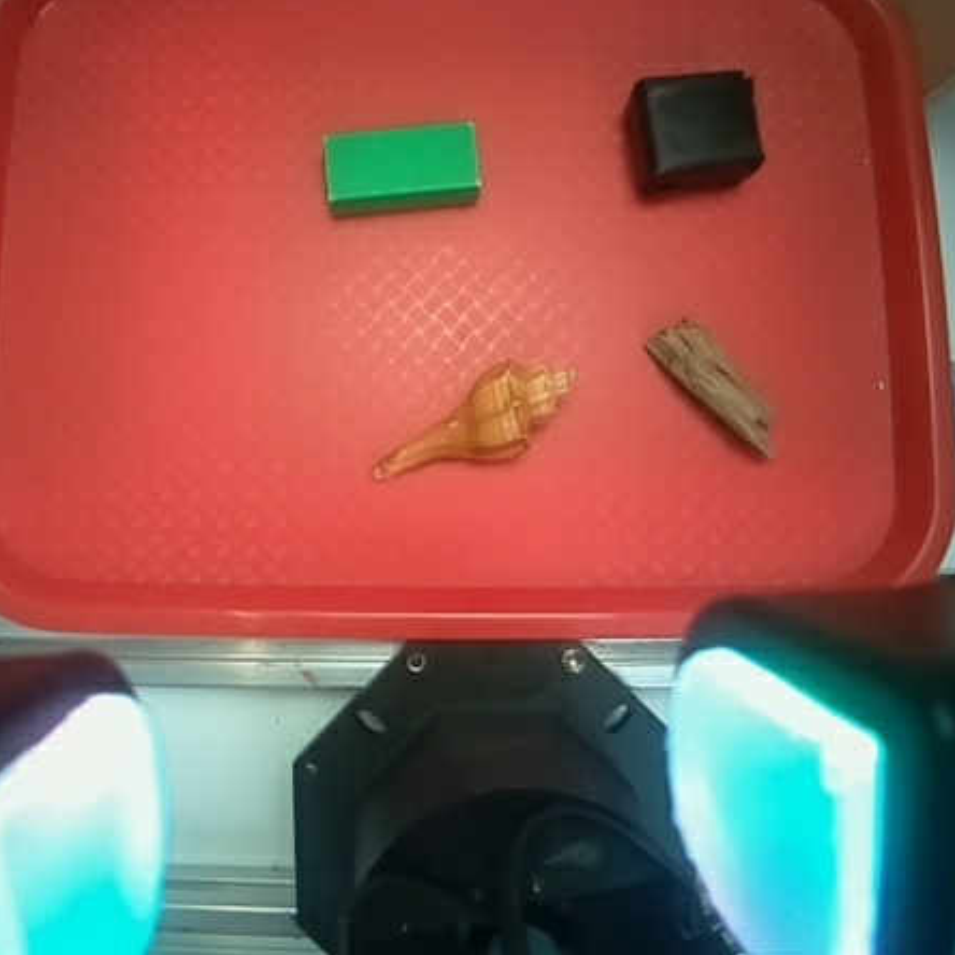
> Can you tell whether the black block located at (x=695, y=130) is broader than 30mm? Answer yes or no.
Yes.
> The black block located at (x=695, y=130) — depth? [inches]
About 10.7in.
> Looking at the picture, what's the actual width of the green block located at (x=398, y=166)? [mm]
About 32mm.
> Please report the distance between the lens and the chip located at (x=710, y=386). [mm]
About 276mm.
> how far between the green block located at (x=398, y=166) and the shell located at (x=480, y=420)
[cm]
About 10.8cm.
